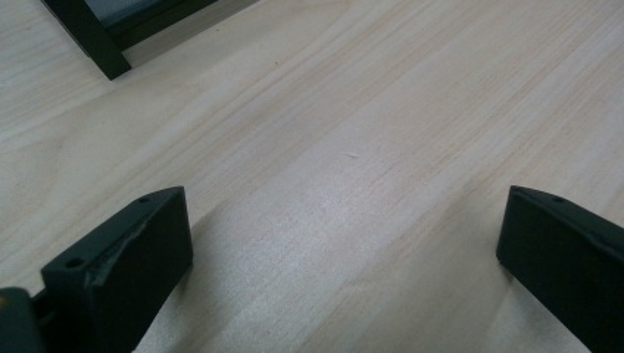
farther from viewpoint pixel x=496, y=90 vs pixel x=299, y=15: Pixel x=299, y=15.
pixel x=568, y=115 distance to camera: 16cm.
distance pixel x=302, y=87 to pixel x=470, y=258: 11cm.
measured depth of pixel x=367, y=206: 14cm.
pixel x=302, y=87 camera range: 17cm.
